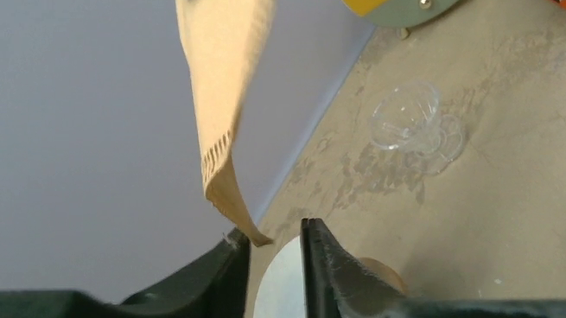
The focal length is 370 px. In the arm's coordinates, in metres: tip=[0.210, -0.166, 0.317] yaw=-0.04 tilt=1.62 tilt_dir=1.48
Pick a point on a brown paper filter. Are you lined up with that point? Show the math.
Brown paper filter: at (225, 14)
Where the gripper would land if it went straight down: below the picture
Gap right in the picture ≈ 0.051 m
Gap up in the picture ≈ 0.003 m
Picture right, in the arm's axes = (cos(yaw), sin(yaw)) = (cos(-0.04), sin(-0.04)) = (0.999, -0.040)
Picture up, in the arm's axes = (-sin(yaw), cos(yaw)) = (0.040, 0.999)
Move = gap right · picture right + gap up · picture up = 0.051 · (0.999, -0.040) + 0.003 · (0.040, 0.999) = (0.051, 0.001) m
Goal = tip + move = (0.210, -0.166) + (0.051, 0.001) = (0.261, -0.165) m
Length of the move = √(0.051² + 0.001²) = 0.051 m
Lined up (within 0.02 m)? 0.051 ≥ 0.02, so no
